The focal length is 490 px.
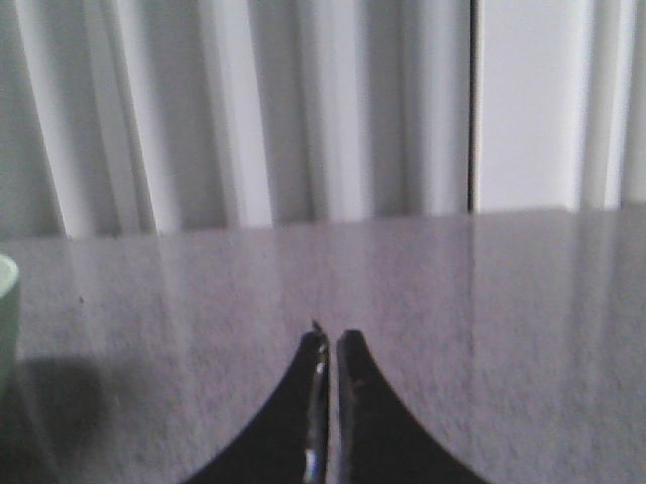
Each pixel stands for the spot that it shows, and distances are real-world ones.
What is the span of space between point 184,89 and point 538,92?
1.480ft

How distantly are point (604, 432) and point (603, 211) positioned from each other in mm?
453

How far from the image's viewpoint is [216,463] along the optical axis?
0.068 metres

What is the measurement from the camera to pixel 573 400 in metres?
0.278

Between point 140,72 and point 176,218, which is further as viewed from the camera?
point 176,218

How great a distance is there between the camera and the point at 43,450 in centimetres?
27.1

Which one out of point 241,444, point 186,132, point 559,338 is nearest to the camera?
point 241,444

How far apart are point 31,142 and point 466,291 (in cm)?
60.9

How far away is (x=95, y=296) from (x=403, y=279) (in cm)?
29.8

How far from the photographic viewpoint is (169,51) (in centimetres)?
63.4

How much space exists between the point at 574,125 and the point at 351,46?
297mm

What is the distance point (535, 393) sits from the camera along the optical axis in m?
0.287

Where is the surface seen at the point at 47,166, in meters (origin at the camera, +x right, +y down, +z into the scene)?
(-0.388, -0.090, 0.694)

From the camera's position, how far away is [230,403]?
30.0cm

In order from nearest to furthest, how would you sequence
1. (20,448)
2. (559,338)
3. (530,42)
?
1. (20,448)
2. (559,338)
3. (530,42)

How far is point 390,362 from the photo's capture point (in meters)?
0.329

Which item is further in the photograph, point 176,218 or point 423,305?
point 176,218

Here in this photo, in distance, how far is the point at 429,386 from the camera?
0.988 feet

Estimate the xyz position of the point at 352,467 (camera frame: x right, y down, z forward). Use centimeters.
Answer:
(0.3, 3.1, 6.5)

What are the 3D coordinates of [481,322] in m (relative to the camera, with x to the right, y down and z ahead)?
(0.117, 0.069, 0.375)

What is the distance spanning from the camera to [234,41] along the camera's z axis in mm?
629

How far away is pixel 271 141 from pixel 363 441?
2.031 feet

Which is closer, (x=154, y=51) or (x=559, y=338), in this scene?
(x=559, y=338)
